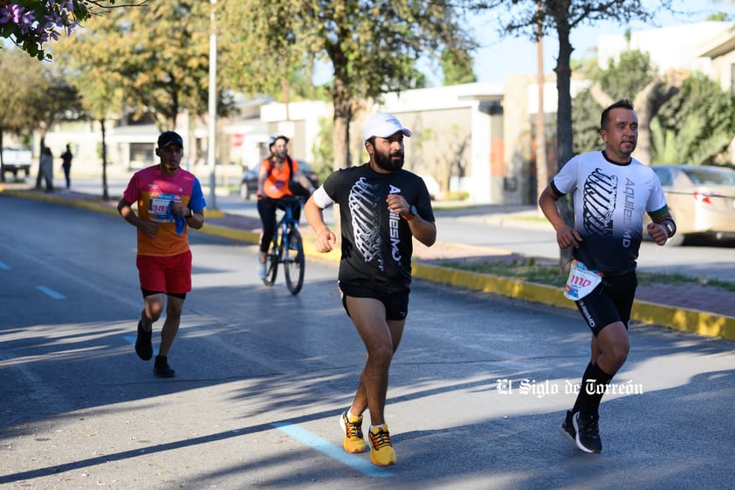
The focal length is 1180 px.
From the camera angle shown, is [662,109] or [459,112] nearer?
[662,109]

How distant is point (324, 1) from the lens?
22.0 meters

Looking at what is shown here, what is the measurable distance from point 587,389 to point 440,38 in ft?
56.1

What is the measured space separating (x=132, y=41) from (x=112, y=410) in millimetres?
27218

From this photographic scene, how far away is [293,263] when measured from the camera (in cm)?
1433

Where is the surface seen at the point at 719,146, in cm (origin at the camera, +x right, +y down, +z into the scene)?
(1002, -281, 3366)

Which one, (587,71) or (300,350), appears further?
(587,71)

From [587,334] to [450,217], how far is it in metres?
21.5

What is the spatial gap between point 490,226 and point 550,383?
20.6 m

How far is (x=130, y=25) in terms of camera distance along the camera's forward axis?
35.4m

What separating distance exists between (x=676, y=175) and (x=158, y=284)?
15.2 meters

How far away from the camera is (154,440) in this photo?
22.3 ft

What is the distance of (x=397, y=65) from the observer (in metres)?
23.8

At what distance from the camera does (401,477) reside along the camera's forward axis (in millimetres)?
5949

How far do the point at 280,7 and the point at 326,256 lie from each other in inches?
206

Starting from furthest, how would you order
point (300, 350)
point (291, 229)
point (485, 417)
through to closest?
point (291, 229) → point (300, 350) → point (485, 417)

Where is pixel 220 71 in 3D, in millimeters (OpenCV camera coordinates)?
(-4099, -4841, 32969)

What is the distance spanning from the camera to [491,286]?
14.8 metres

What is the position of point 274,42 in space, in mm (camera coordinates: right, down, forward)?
(-1816, -3956, 23109)

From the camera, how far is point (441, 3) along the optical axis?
1667 cm

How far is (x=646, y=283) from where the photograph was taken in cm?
1412

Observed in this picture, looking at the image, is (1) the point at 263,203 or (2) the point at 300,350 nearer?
(2) the point at 300,350

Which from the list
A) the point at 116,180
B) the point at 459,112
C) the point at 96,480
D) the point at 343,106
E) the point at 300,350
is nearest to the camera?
the point at 96,480
